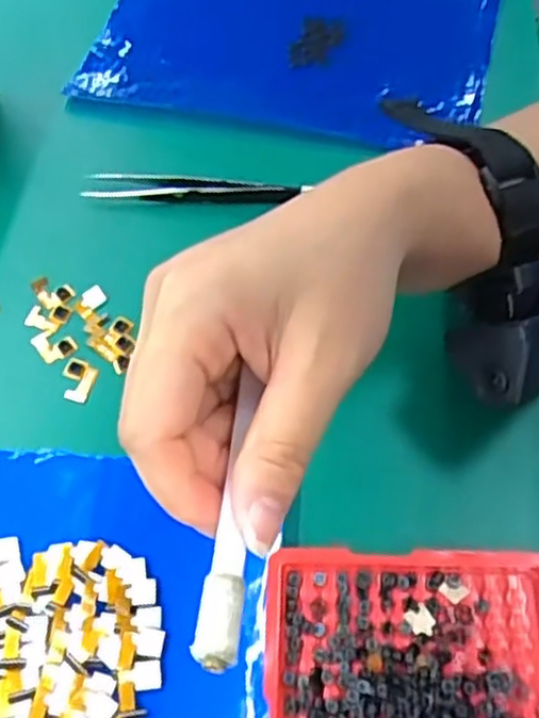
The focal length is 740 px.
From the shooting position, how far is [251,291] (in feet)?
0.650

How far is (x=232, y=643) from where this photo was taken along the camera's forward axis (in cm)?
18.2

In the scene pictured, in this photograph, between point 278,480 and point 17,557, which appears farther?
point 17,557

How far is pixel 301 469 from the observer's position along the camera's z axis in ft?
0.658

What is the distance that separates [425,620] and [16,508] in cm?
15.9

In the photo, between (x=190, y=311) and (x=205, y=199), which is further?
(x=205, y=199)

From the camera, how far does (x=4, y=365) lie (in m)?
0.323

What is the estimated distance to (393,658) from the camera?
0.840 feet

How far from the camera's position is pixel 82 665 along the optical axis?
0.861 ft

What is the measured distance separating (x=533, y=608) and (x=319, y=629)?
0.074 m

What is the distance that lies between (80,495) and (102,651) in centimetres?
5.8

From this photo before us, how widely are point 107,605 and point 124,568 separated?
14 mm

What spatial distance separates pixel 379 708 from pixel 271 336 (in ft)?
0.435

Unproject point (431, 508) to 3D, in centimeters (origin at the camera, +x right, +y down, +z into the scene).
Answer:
(6.1, 5.6, 28.4)

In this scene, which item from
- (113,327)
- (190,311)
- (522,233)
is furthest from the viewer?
(113,327)

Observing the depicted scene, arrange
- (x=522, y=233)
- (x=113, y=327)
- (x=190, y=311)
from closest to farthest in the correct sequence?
(x=190, y=311), (x=522, y=233), (x=113, y=327)

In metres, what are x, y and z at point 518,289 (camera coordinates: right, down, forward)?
(0.086, -0.025, 0.258)

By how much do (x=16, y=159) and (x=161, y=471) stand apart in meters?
0.260

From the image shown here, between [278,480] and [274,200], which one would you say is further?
[274,200]

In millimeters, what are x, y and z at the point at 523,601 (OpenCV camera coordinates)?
(88, 83, 264)

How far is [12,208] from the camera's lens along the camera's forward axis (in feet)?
1.234

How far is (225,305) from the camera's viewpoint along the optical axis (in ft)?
0.642

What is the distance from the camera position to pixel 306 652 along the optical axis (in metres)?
0.262
